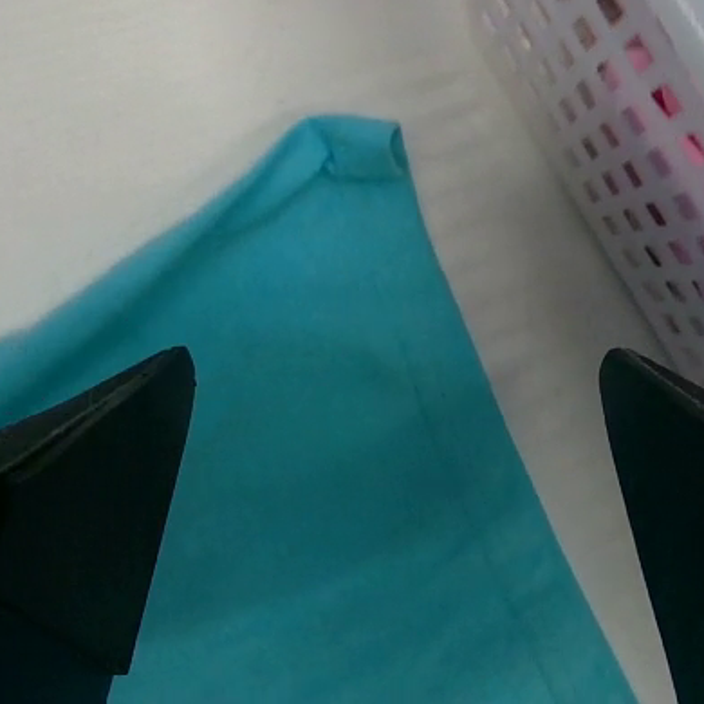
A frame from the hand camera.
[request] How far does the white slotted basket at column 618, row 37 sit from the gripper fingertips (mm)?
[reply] 79 millimetres
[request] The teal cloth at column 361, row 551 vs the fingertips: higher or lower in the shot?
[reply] lower
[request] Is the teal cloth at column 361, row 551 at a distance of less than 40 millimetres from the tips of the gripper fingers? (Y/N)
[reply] N
